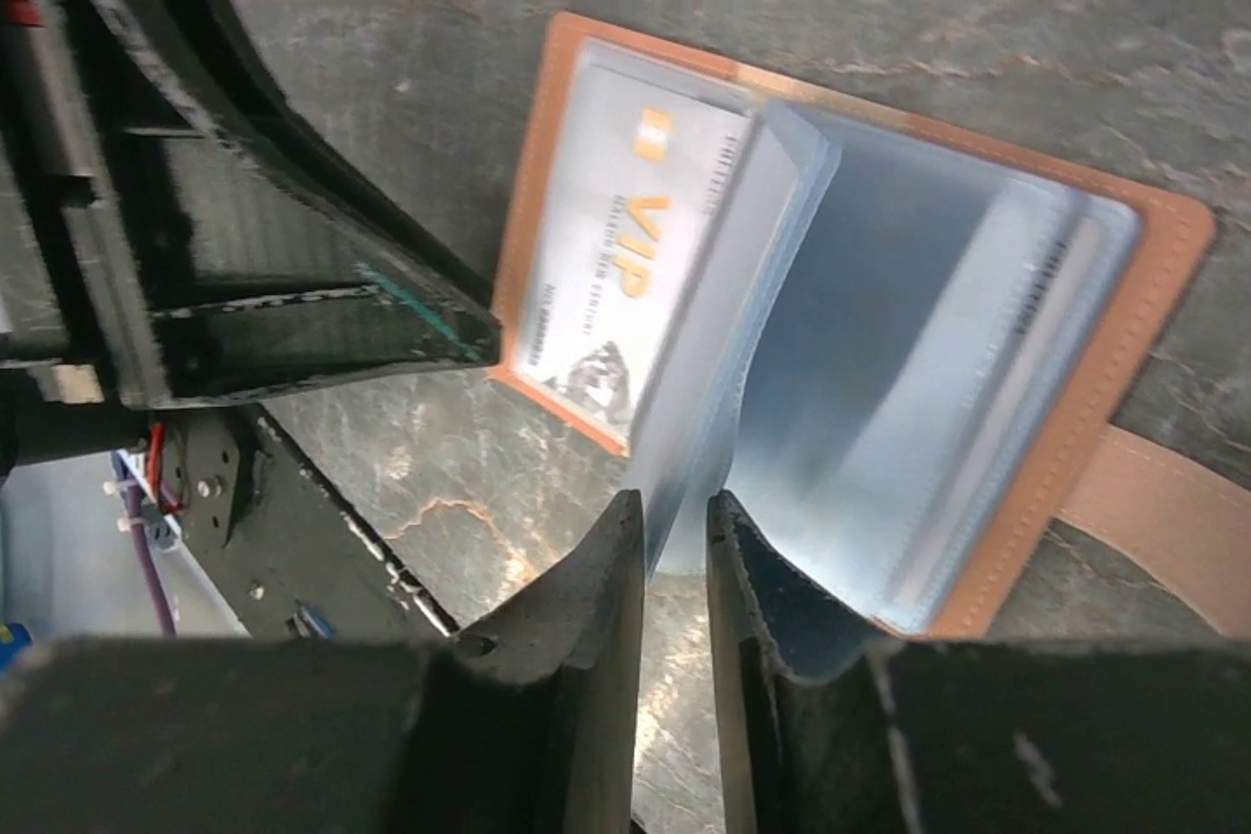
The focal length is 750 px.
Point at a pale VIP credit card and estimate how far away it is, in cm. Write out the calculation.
Pixel: (647, 143)
Opposite edges: (560, 399), (666, 90)
Size in pixels = sqrt((666 - 560)**2 + (399 - 90)**2) = 327 px
Real size ~ 8.7 cm
Depth = focal length * real size / size in pixels = 750 * 8.7 / 327 = 20.0 cm
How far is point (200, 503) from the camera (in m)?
0.37
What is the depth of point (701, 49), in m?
0.18
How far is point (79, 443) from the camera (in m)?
0.35
